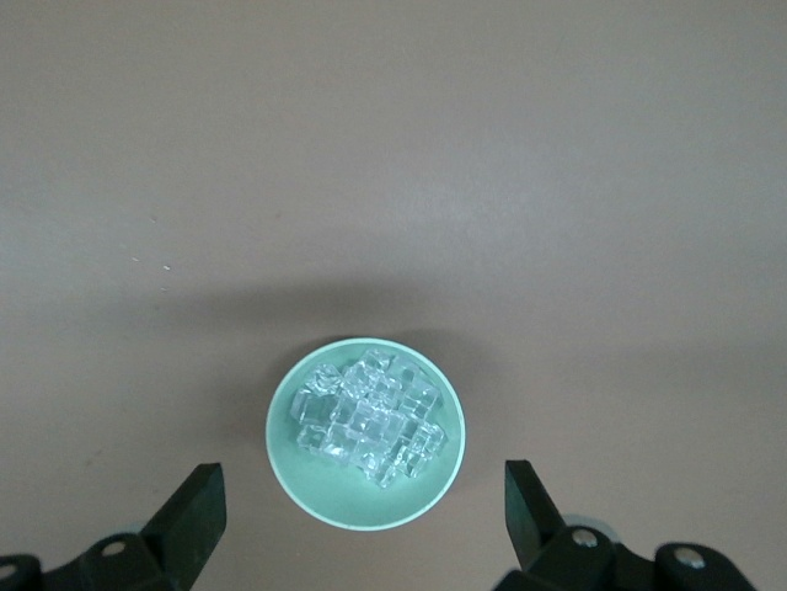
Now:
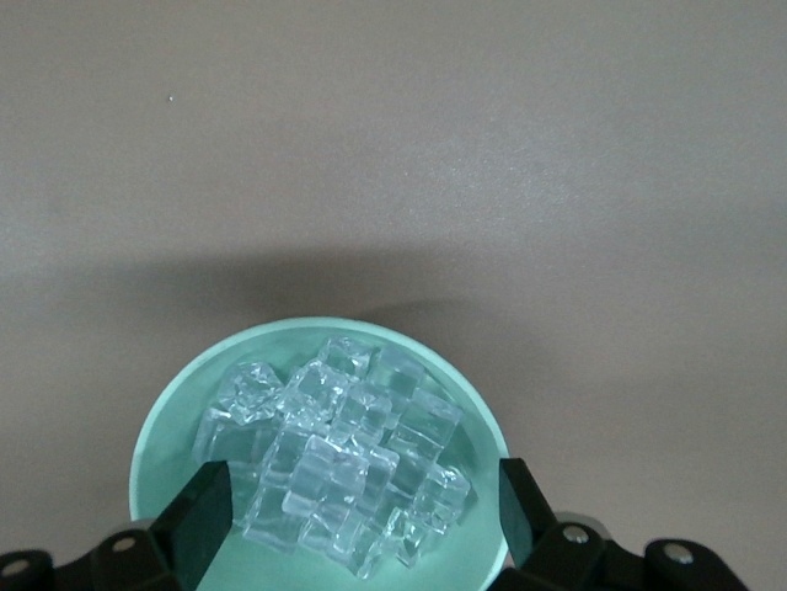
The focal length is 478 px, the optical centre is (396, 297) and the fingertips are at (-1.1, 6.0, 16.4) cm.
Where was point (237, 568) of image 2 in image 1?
[316, 473]
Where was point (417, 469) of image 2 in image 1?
[415, 423]
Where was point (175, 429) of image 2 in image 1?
[284, 398]
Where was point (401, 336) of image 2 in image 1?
[407, 348]
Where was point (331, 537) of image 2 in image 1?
[369, 454]
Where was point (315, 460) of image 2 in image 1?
[360, 415]
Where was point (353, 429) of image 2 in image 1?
[381, 397]
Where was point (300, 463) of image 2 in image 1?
[354, 413]
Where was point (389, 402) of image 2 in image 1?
[400, 384]
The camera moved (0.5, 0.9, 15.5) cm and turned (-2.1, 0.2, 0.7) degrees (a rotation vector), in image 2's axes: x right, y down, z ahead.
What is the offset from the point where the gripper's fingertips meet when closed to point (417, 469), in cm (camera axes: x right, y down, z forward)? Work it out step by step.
Match in image 1: (415, 423)
Lens distortion: small
Corrected for the turn = (415, 423) rotated by (2.1, -0.2, -0.7) degrees = (415, 404)
Shift in y = 404 - 469 = -65 px
Pixels from centre = 404 - 297 = 107 px
Depth = (focal length * move down - pixels from centre * move ahead) / shift = (478 * 0.9 - 107 * 15.5) / (-65) = (430.2 - 1658.5) / (-65) = -1228.3 / (-65) = 18.9 cm
Right of the camera = (x - centre x) * depth / focal length = (417 - 396) * 18.9 / 478 = 0.8 cm
Down from the camera = (y - centre y) * depth / focal length = (469 - 297) * 18.9 / 478 = 6.8 cm
From the fingertips = (right, down, depth) - fingertips = (0.8, 6.8, 18.9) - (-1.1, 6.0, 16.4) = (1.9, 0.8, 2.5) cm
Between the fingers? no
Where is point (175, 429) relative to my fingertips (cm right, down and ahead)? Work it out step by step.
Match in image 1: (284, 398)
Lens distortion: small
Corrected for the turn = (284, 398) rotated by (2.1, -0.2, -0.7) degrees = (284, 381)
Shift in x = 284 - 175 = 109 px
Pixels from centre = 284 - 396 = -112 px
Depth = (focal length * move right - pixels from centre * move ahead) / shift = (478 * 0.5 - (-112) * 15.5) / 109 = (239 - (-1736)) / 109 = 1975 / 109 = 18.1 cm
Right of the camera = (x - centre x) * depth / focal length = (175 - 396) * 18.1 / 478 = -8.4 cm
Down from the camera = (y - centre y) * depth / focal length = (429 - 297) * 18.1 / 478 = 5.0 cm
From the fingertips = (right, down, depth) - fingertips = (-8.4, 5.0, 18.1) - (-1.1, 6.0, 16.4) = (-7.3, -1.0, 1.7) cm
Between the fingers? no
